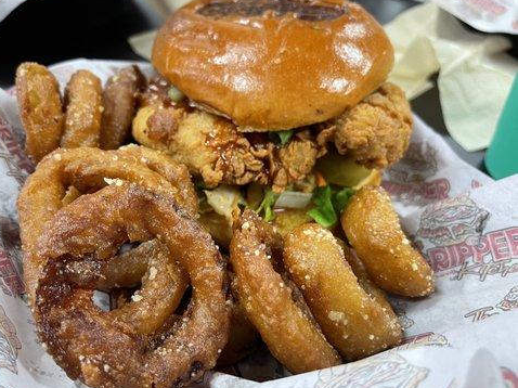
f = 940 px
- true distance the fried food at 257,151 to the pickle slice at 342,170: 5.8 centimeters
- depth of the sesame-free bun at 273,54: 43.3 centimeters
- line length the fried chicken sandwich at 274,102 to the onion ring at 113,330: 13.3 centimeters
